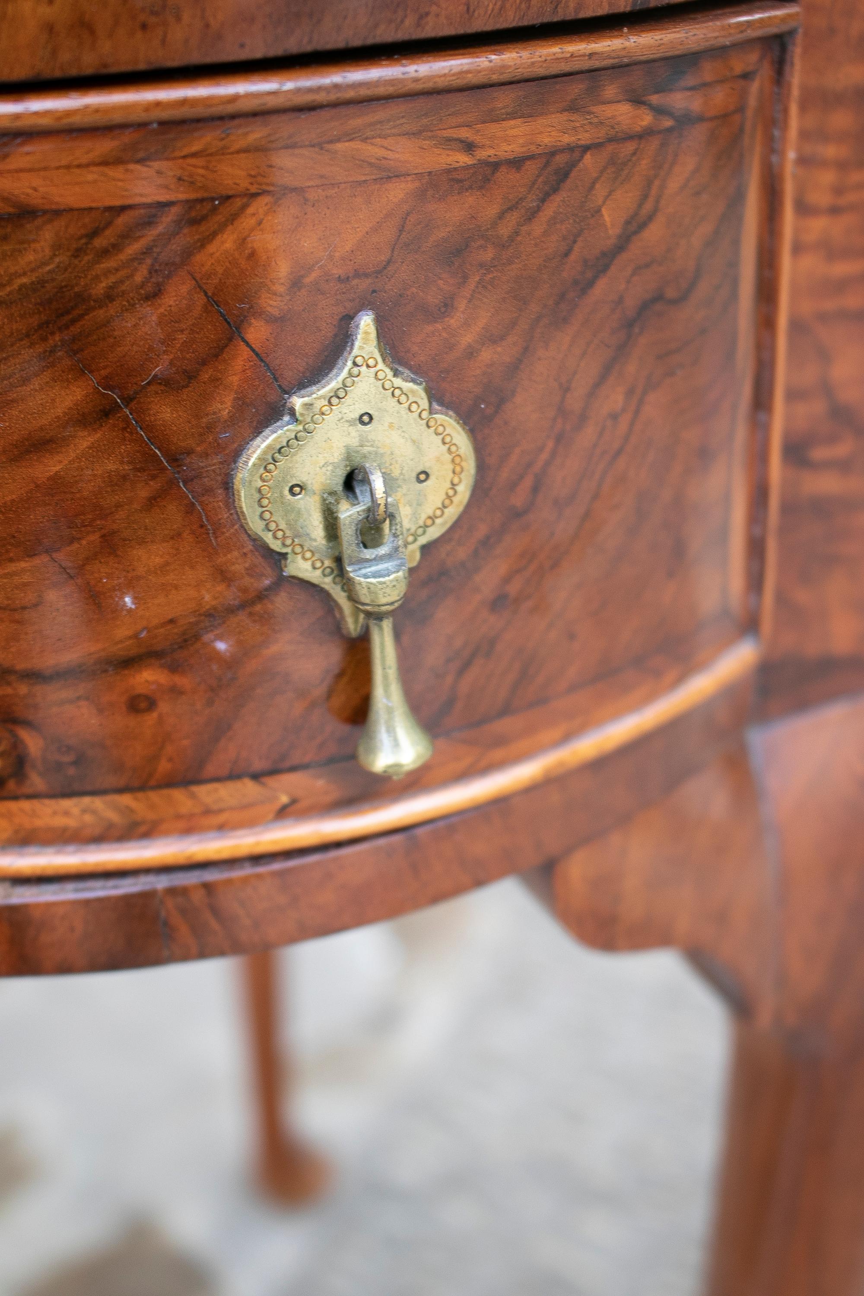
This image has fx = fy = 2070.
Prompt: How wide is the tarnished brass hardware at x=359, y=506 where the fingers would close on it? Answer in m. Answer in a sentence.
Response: From the image, the width of the tarnished brass hardware at x=359, y=506 is estimated at 0.04 meters.

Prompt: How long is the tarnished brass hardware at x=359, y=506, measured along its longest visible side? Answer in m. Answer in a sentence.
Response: Lengthwise, the tarnished brass hardware at x=359, y=506 comes in at around 0.08 meters.

